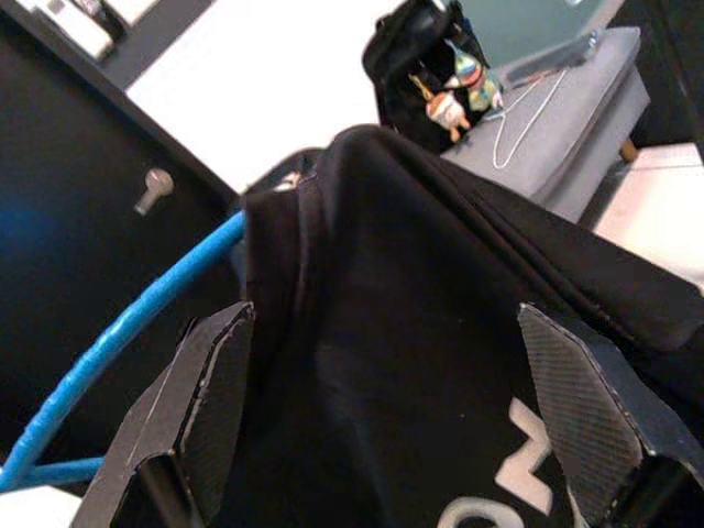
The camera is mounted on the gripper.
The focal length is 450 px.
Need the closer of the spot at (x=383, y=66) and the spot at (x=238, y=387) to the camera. the spot at (x=238, y=387)
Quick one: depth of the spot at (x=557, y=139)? 89.6 cm
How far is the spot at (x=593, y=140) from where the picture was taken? 95.2 cm
